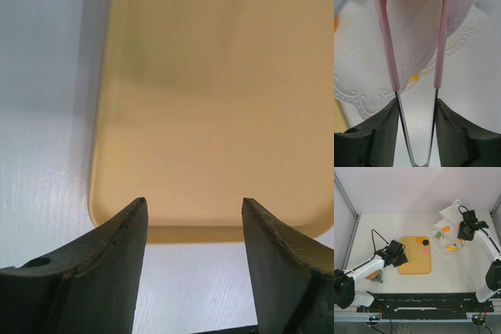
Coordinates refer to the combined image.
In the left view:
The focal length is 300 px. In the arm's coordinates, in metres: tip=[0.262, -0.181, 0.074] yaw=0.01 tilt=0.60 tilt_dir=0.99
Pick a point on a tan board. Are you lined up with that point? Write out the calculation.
Tan board: at (236, 104)
Where the gripper would land if lowered vertically: (161, 159)
Gap right in the picture ≈ 0.055 m
Gap up in the picture ≈ 0.033 m
Picture right, in the arm's axes = (cos(yaw), sin(yaw)) = (cos(0.01), sin(0.01)) = (1.000, 0.010)
Picture up, in the arm's axes = (-sin(yaw), cos(yaw)) = (-0.010, 1.000)
Move = gap right · picture right + gap up · picture up = 0.055 · (1.000, 0.010) + 0.033 · (-0.010, 1.000) = (0.055, 0.034) m
Target = tip + move = (0.262, -0.181) + (0.055, 0.034) = (0.317, -0.147) m
Length of the move = √(0.055² + 0.034²) = 0.065 m
Lined up (within 0.02 m)? 0.065 ≥ 0.02, so no
